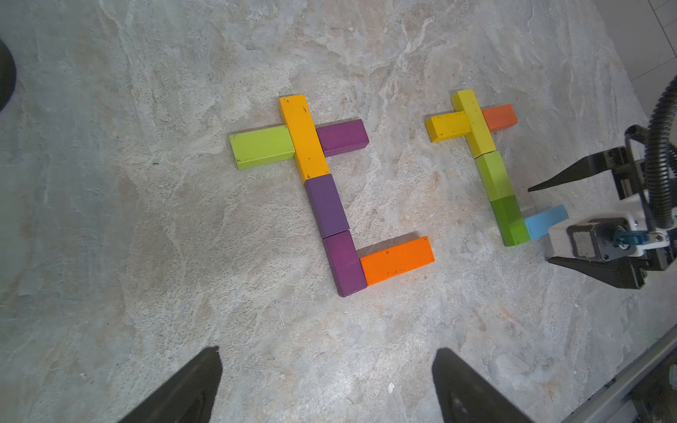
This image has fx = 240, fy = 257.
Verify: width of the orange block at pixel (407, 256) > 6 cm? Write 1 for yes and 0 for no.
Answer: 0
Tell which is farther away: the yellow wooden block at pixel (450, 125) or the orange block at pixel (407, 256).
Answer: the yellow wooden block
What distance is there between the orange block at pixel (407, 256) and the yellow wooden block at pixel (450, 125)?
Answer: roughly 17.6 cm
